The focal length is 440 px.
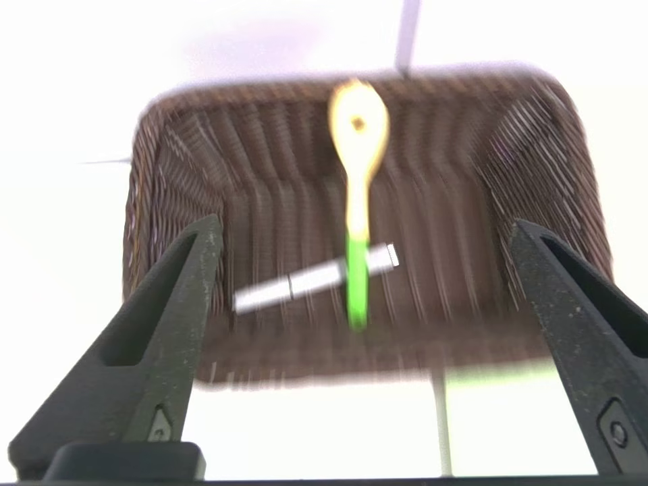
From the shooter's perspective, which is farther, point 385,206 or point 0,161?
point 0,161

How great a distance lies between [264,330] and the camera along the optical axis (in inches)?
13.33

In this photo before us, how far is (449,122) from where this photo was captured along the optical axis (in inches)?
13.29

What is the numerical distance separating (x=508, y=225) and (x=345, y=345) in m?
0.172

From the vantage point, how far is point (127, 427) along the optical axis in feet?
0.209

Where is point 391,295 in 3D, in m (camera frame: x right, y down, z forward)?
(0.056, 0.043, 0.354)

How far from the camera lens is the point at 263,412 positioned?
34.3cm

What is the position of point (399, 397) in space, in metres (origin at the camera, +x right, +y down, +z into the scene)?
(0.059, 0.122, 0.340)

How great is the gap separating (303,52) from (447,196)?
16.9 centimetres

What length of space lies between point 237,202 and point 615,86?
1.055 feet

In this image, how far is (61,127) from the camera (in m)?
0.373

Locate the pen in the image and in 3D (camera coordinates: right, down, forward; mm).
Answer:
[308,280], at (-13, 31, 363)

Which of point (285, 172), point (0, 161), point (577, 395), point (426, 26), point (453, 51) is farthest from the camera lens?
point (0, 161)

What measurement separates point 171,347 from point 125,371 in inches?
0.43

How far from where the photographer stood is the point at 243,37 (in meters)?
0.283

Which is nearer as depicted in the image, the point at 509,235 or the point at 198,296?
the point at 198,296

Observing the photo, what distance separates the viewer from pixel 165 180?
31.0 centimetres

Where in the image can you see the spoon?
(358,203)

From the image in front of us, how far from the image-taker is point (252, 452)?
1.098 feet
